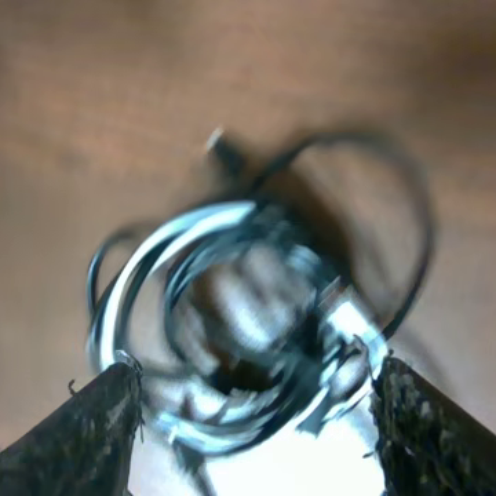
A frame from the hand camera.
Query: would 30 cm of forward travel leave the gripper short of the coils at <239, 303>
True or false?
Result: False.
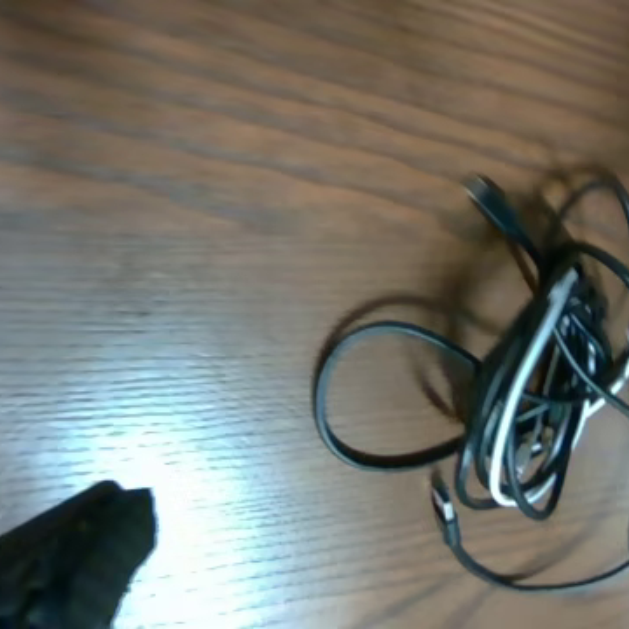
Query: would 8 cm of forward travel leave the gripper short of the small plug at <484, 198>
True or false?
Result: True.
